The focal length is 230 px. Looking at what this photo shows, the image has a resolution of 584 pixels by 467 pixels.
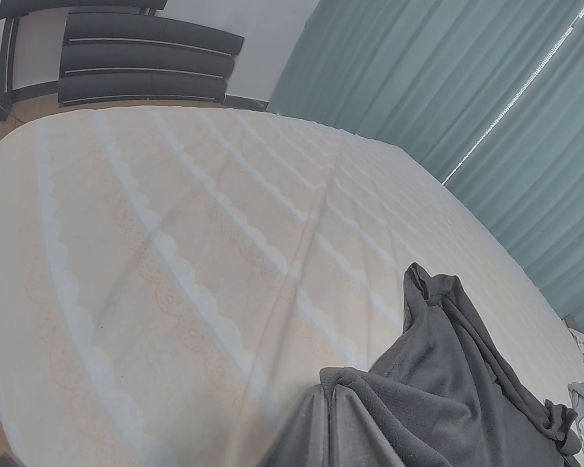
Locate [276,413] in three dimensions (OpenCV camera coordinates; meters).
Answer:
(-0.013, 0.104, 0.112)

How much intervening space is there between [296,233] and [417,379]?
7.12 inches

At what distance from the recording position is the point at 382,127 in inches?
58.92

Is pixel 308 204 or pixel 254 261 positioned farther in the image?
pixel 308 204

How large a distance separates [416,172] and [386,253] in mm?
782

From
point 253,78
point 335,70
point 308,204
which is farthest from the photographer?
point 253,78

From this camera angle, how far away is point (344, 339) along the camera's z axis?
0.556 feet

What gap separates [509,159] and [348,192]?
1382 millimetres

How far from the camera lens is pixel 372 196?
16.34 inches

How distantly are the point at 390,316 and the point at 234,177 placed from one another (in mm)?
233

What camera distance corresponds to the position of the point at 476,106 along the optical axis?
1060 mm

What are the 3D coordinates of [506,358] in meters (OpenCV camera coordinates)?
(0.341, 0.190, 0.238)

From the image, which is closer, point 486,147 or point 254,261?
point 254,261

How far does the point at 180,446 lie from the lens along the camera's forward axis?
0.083m

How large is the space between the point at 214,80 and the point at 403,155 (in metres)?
1.562

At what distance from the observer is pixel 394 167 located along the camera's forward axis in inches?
28.45

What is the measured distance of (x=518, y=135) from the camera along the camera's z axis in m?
0.931

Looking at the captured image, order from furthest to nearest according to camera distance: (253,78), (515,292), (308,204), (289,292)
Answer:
(253,78) → (515,292) → (308,204) → (289,292)

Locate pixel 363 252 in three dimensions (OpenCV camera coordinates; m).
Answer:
(0.085, 0.022, 0.271)

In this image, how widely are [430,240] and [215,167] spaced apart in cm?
38.7

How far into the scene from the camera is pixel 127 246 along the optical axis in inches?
6.12

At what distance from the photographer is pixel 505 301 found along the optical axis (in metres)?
0.394
